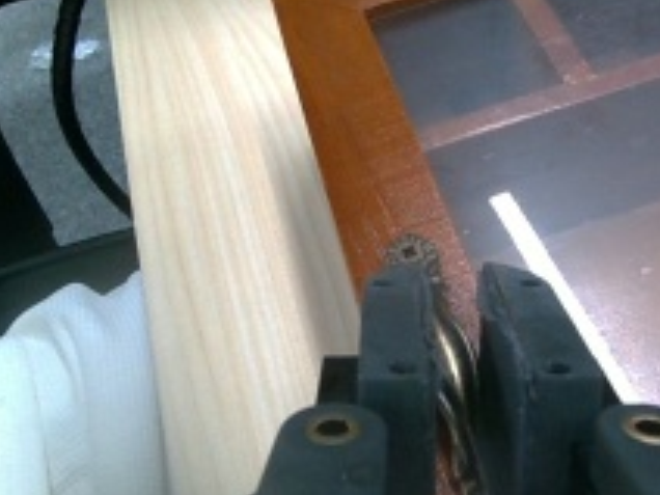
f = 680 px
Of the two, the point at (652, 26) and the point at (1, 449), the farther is the point at (1, 449).
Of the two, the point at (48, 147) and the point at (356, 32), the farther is the point at (48, 147).
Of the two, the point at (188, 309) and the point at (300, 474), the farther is the point at (188, 309).
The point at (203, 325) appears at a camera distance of 21.1 centimetres.
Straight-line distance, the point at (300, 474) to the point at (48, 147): 144.1 centimetres.
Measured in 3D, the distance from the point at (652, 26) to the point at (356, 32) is 8.1 centimetres.
